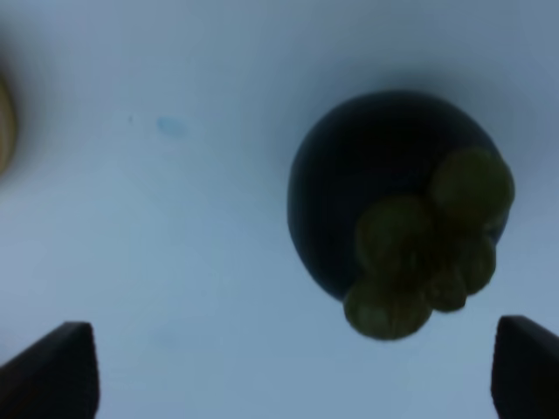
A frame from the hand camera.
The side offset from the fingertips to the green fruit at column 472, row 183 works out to 5.0 cm right.
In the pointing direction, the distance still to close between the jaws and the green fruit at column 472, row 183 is 3.5 cm.
